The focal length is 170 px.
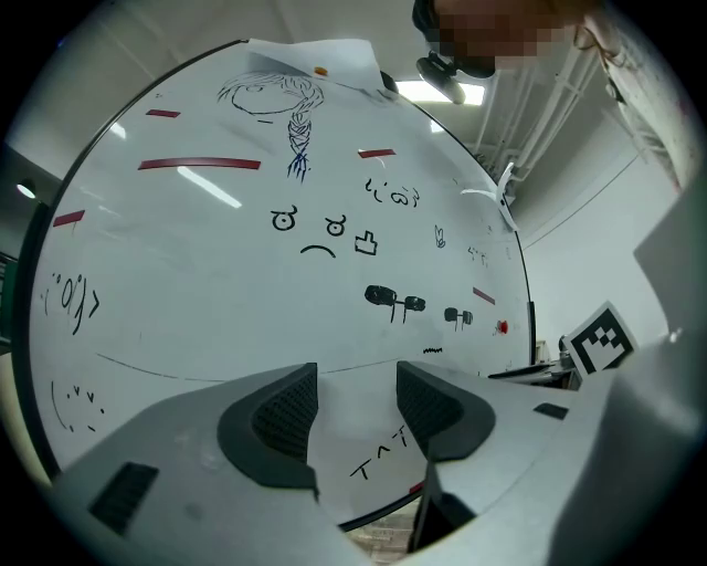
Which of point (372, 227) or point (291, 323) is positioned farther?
point (372, 227)

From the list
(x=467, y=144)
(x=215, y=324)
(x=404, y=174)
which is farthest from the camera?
(x=467, y=144)

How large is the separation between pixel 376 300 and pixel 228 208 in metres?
0.149

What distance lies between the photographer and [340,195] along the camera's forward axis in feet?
0.518

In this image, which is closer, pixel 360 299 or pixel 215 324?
pixel 215 324

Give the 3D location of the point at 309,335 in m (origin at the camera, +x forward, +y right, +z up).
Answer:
(0.121, -0.035, -0.040)

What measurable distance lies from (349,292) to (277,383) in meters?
0.092

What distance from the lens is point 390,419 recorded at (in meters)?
0.136

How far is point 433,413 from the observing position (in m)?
0.058

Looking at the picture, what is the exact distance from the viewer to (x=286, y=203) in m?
0.130

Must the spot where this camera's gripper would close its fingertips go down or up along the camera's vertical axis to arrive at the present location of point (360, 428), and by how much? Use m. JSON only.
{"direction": "down", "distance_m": 0.077}

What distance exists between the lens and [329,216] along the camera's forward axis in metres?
0.147

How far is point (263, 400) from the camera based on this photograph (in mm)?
48

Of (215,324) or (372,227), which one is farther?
(372,227)

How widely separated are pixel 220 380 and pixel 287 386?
69 mm

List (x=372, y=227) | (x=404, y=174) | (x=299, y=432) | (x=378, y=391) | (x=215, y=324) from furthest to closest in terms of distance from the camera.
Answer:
(x=404, y=174) > (x=372, y=227) > (x=378, y=391) > (x=215, y=324) > (x=299, y=432)

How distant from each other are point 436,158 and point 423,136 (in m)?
0.072

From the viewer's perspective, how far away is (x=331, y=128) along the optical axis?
17.2cm

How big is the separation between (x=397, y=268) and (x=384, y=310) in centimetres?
4.8

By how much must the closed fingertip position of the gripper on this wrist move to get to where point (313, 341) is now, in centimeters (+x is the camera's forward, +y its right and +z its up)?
(1.1, -4.1, 0.9)

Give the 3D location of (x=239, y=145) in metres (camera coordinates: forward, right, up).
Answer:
(0.115, -0.114, 0.134)

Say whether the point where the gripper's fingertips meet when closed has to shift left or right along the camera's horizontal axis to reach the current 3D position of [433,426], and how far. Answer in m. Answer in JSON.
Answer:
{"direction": "right", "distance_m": 0.026}

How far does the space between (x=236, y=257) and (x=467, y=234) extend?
353 mm

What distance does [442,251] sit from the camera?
22.1 cm

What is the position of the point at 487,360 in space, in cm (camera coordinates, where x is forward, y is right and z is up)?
(24.3, 24.1, -14.3)

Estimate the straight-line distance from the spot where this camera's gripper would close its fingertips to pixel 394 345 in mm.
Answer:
54

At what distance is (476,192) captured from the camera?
377 mm
